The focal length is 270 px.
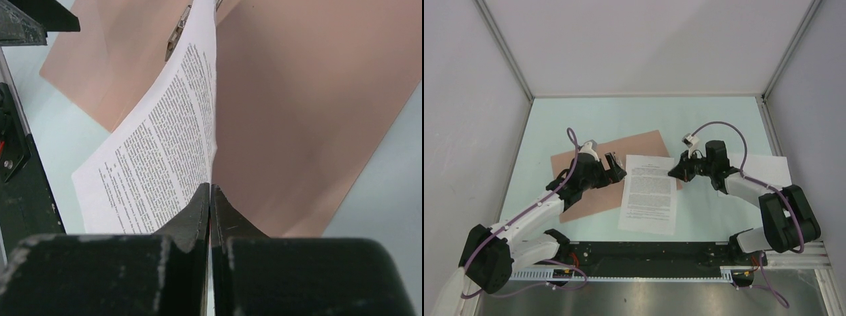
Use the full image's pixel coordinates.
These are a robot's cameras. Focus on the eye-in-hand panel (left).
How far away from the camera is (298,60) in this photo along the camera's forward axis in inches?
8.77

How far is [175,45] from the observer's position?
29.2cm

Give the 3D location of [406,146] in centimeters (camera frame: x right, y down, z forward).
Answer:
(13.1, -0.7, 17.6)

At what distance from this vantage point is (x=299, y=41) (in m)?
0.225

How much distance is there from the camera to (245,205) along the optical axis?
22.4 centimetres

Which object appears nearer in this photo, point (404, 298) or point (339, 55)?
point (404, 298)

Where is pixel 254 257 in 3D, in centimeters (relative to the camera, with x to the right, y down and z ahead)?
(0.5, 1.2, 3.3)

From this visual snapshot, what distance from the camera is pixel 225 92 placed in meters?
0.252

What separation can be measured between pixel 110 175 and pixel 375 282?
31.0 centimetres

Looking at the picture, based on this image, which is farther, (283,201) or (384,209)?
(283,201)

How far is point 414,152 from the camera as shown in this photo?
0.173 meters

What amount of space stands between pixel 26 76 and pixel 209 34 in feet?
1.353

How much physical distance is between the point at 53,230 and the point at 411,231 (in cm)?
37.7

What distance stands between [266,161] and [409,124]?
0.101 metres

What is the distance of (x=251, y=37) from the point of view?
0.816ft

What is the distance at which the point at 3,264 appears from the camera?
15.37 inches

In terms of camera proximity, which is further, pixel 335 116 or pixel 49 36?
pixel 49 36
